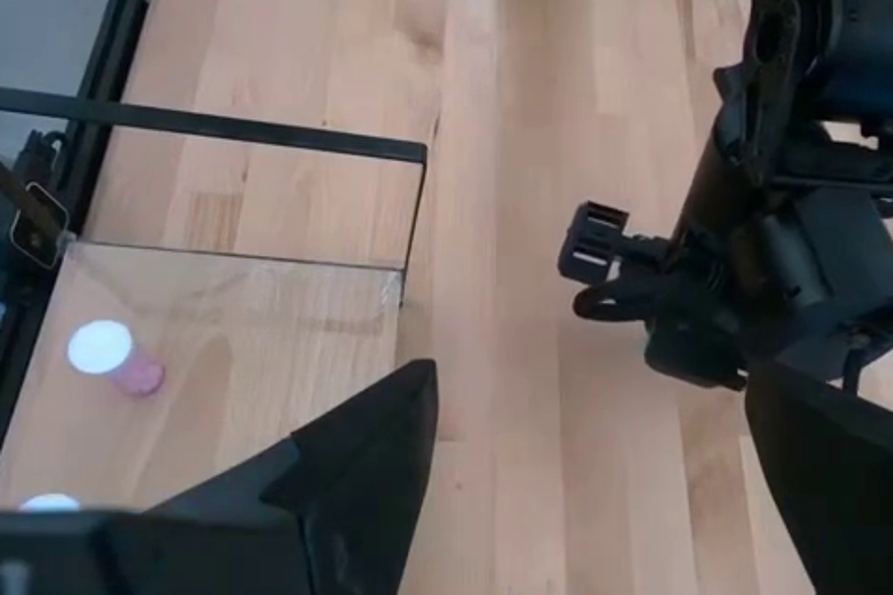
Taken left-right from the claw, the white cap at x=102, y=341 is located 21.4 centimeters to the left.
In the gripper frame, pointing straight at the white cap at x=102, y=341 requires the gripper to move down.
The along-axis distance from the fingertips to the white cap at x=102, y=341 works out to 16.5 centimeters.
